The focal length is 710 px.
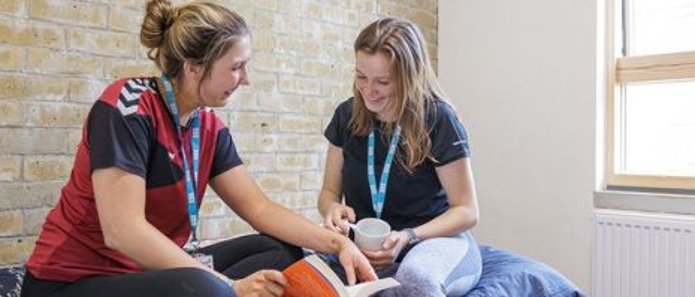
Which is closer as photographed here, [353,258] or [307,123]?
[353,258]

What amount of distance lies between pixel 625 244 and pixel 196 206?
6.05 feet

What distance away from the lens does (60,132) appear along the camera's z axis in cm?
218

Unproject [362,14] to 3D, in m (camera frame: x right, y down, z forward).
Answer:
(0.06, -0.61, 3.27)

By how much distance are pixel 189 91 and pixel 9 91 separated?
715 mm

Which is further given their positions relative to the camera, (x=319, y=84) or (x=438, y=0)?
(x=438, y=0)

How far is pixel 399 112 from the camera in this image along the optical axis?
215 centimetres

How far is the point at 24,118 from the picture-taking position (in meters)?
2.08

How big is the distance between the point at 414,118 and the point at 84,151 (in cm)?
98

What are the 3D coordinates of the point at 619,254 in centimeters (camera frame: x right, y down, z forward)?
(106, 42, 287)

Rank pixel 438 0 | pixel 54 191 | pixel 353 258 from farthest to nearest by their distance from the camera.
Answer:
pixel 438 0 → pixel 54 191 → pixel 353 258

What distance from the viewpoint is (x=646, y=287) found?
2.80 meters

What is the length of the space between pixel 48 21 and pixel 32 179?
0.49 meters

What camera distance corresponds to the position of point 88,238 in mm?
1570

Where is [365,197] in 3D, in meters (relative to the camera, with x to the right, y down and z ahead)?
(0.05, 0.16, 2.30)

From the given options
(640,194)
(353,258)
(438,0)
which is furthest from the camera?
(438,0)

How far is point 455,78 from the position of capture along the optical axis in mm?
3551

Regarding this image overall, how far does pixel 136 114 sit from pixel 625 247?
207cm

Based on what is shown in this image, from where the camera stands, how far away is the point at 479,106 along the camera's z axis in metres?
3.43

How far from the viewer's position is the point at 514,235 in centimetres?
330

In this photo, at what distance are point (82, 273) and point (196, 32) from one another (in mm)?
610

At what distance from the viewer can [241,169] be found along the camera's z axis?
1.93m
